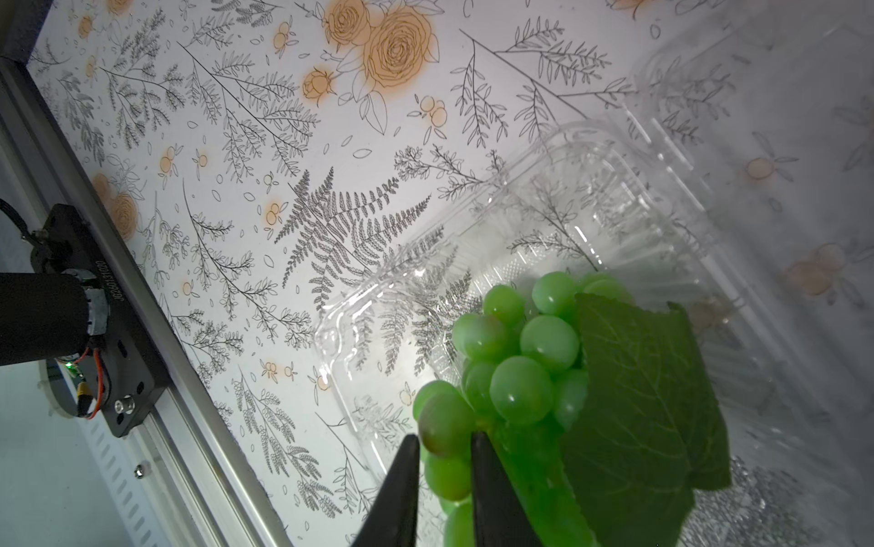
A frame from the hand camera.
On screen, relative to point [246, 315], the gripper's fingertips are lower.
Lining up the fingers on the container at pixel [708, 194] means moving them 11.0 cm to the right and 5.9 cm up.
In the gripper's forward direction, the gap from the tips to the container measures 6.6 cm.
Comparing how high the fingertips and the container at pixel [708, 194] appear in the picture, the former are lower.
